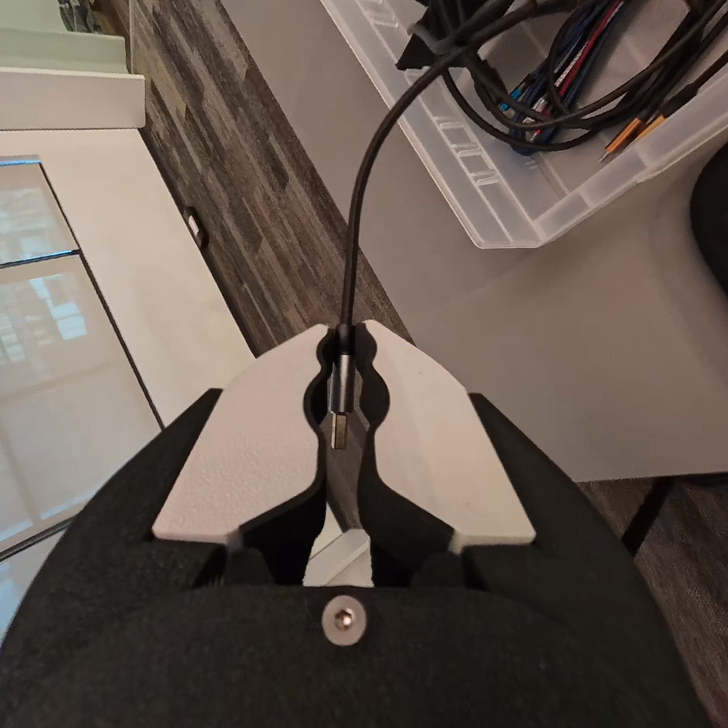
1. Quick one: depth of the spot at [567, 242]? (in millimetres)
295 millimetres
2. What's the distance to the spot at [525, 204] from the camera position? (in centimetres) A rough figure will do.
26 centimetres
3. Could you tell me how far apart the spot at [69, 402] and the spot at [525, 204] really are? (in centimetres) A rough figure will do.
262 centimetres
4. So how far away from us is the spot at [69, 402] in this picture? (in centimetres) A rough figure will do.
213 centimetres
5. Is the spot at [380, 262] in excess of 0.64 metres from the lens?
No
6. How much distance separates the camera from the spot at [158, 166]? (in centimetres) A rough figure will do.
285 centimetres
